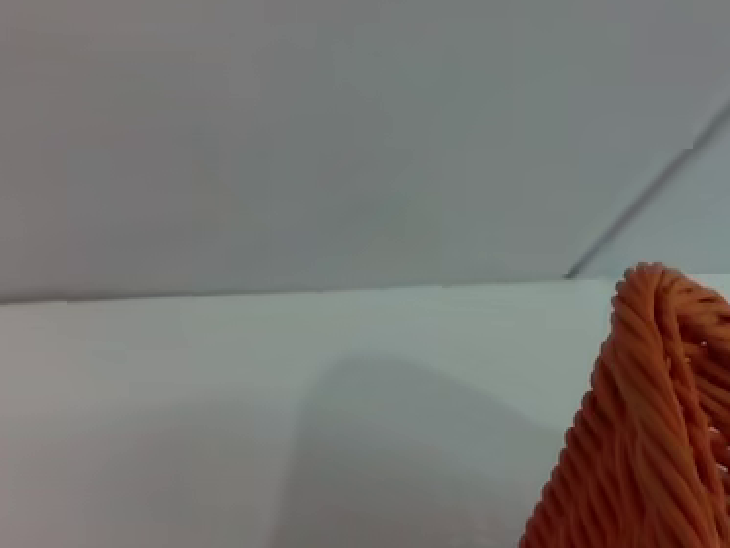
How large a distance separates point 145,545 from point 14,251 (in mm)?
84

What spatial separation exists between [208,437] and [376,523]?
5.4 cm

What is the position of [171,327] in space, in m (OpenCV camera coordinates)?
(-0.057, 0.016, 0.354)

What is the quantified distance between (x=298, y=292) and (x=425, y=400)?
54 mm

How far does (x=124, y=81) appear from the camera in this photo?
0.28 metres

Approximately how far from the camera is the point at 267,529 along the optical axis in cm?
32.2

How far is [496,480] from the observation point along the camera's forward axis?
373 mm

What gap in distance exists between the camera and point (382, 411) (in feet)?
1.21

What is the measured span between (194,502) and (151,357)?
0.05 meters

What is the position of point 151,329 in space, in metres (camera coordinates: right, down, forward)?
(-0.062, 0.016, 0.350)

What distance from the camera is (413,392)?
38.0 cm

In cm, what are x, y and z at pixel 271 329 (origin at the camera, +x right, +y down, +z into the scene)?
(-2.9, 1.7, 37.1)

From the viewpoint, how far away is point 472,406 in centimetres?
38.9

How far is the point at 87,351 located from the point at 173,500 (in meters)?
0.05

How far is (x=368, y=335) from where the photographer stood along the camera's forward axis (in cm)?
38.7

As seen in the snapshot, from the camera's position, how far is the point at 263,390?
0.35 metres

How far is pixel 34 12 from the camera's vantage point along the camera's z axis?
0.25 metres
